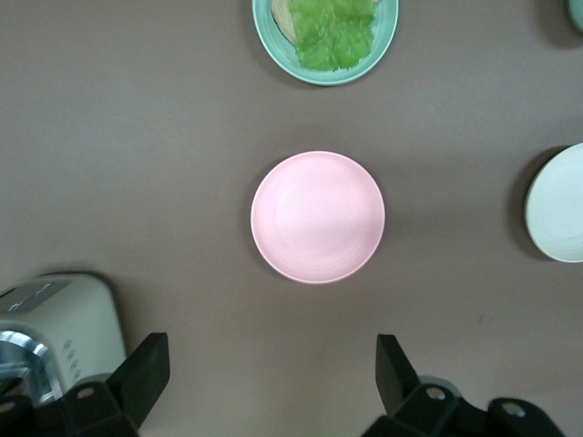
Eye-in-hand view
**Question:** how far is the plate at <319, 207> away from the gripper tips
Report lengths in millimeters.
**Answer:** Something like 390mm.

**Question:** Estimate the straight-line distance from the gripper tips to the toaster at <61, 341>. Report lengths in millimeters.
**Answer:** That's about 350mm.

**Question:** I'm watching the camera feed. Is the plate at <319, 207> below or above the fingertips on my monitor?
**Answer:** The plate at <319, 207> appears above the fingertips in the picture.

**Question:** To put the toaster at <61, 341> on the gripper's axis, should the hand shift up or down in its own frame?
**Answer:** Go down.

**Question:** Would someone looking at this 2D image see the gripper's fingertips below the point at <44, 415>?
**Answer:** No.

